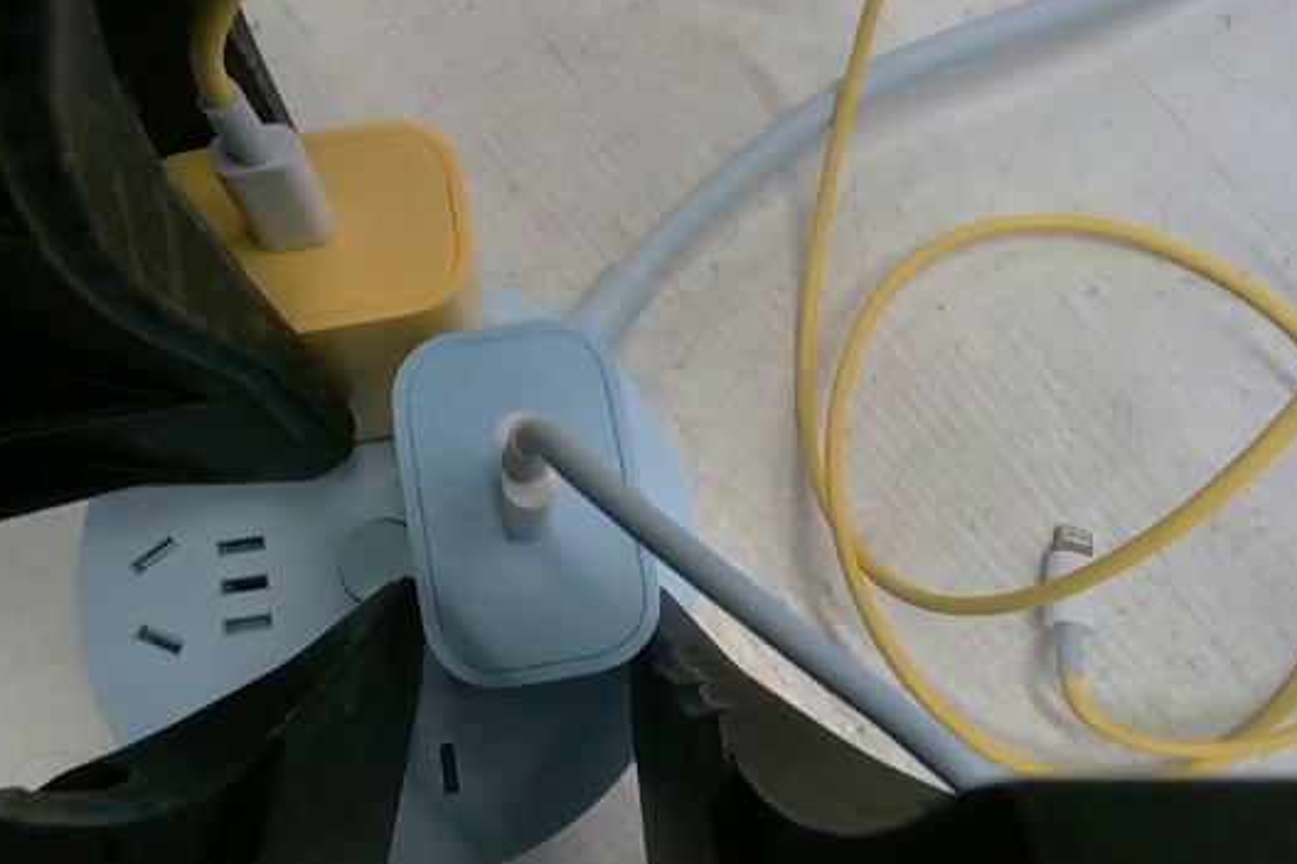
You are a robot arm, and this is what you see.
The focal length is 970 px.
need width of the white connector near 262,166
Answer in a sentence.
To grasp the white connector near 262,166, the gripper must open about 10 millimetres.
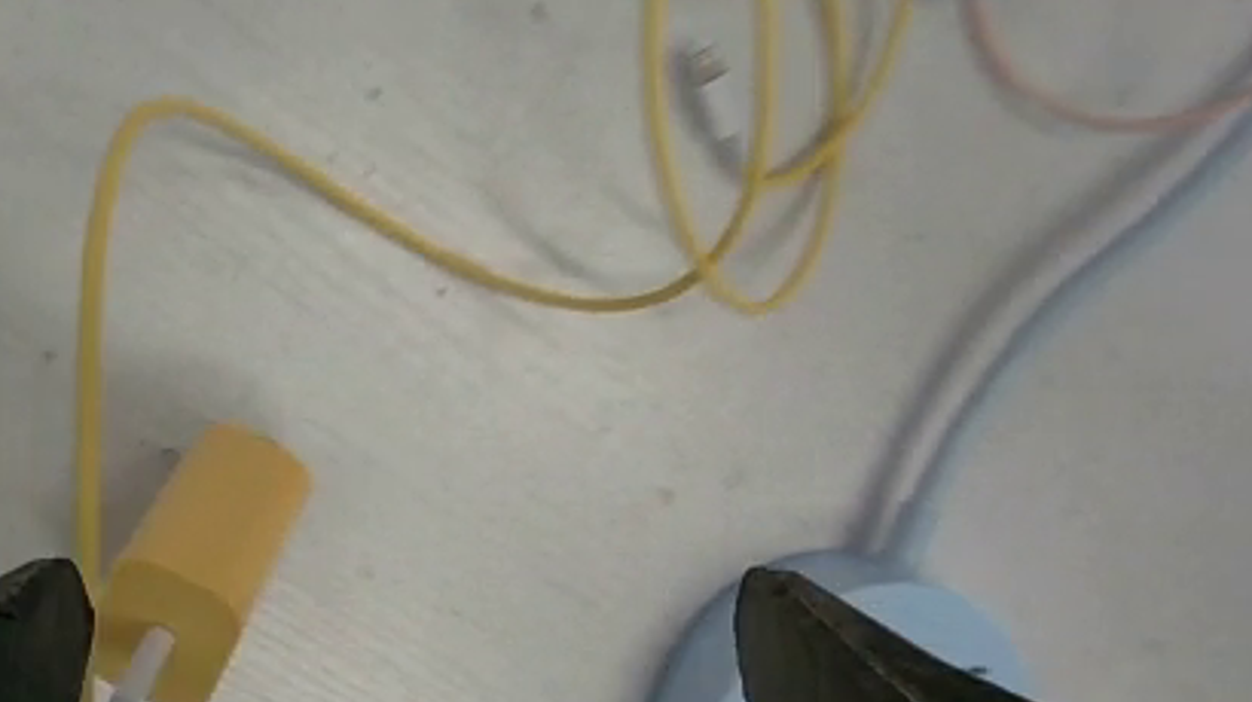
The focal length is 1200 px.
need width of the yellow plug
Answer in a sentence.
To grasp the yellow plug, the gripper must open about 26 millimetres.
